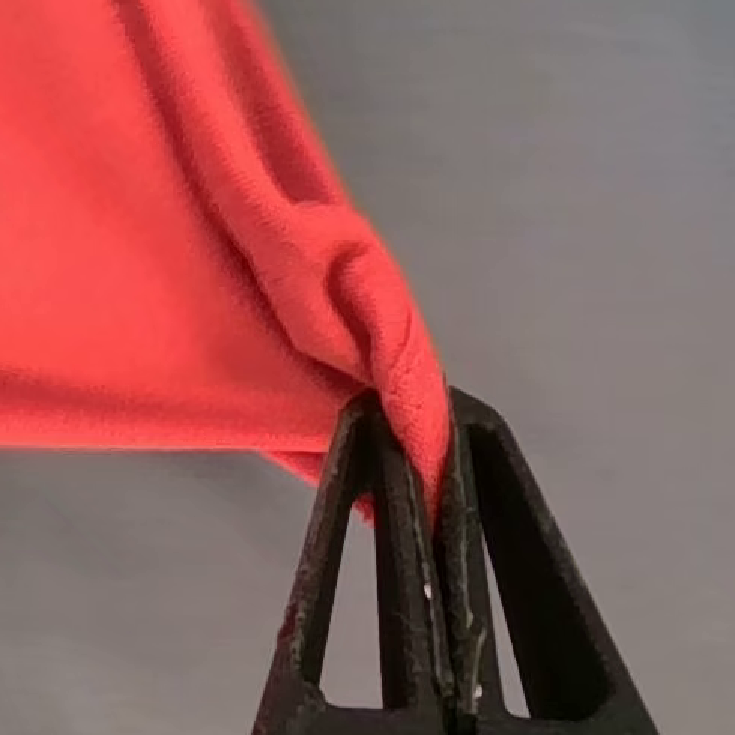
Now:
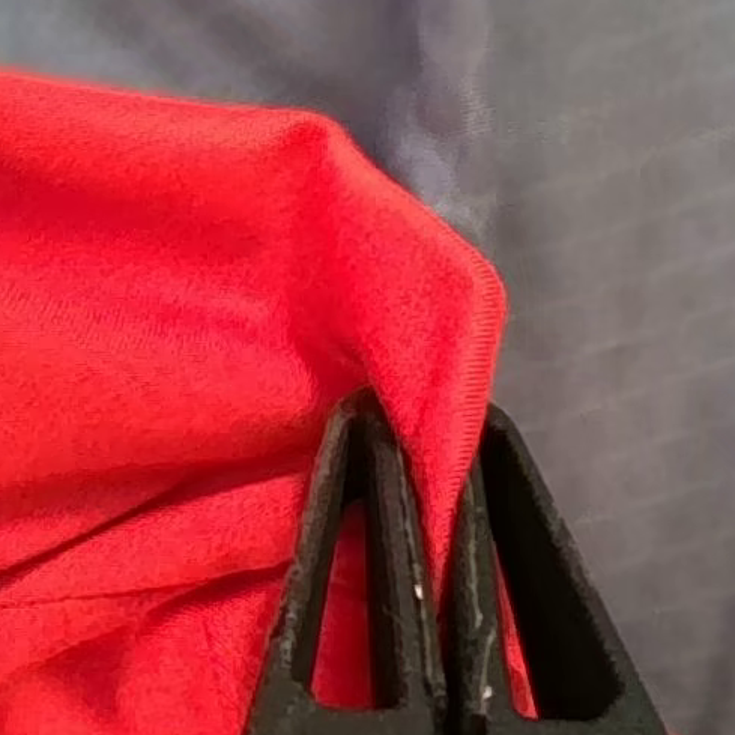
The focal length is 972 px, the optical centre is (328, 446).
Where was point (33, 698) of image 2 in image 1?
out of view
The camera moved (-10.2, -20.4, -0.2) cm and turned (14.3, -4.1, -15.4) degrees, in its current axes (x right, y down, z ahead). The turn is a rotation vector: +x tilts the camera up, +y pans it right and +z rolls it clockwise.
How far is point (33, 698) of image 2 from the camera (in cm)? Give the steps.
Match in image 1: out of view, so can't triangulate
Depth ≈ 13.7 cm
